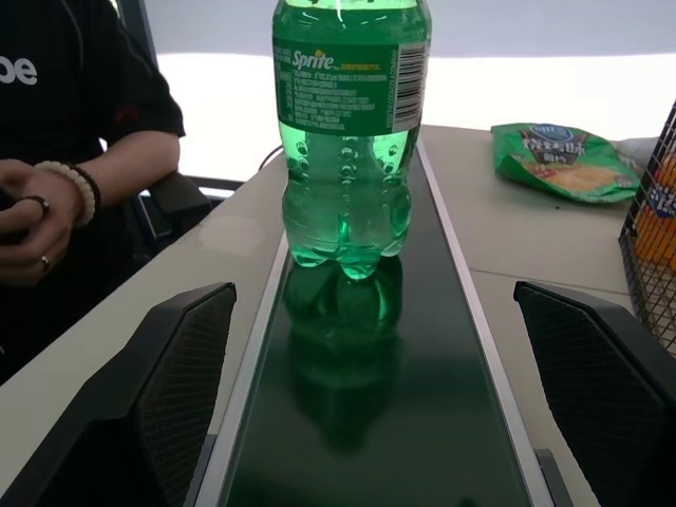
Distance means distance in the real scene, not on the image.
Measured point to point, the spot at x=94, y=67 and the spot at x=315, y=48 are 631 millimetres apart.
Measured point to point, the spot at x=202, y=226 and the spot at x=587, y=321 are 353 millimetres apart.
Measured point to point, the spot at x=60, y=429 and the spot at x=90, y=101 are 744 millimetres apart.
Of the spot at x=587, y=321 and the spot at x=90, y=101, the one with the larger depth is the spot at x=90, y=101.
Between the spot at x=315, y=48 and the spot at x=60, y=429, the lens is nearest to the spot at x=60, y=429.
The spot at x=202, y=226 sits 382 millimetres from the camera.
